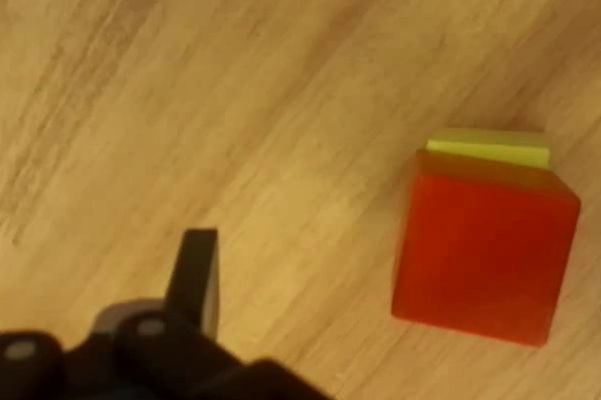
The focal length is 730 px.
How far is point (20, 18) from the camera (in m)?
0.21
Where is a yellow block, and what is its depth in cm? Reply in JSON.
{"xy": [508, 146], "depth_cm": 17.2}
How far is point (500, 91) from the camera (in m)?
0.20
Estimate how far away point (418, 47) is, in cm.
19.6
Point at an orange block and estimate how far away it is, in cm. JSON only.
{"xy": [492, 221], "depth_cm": 15.1}
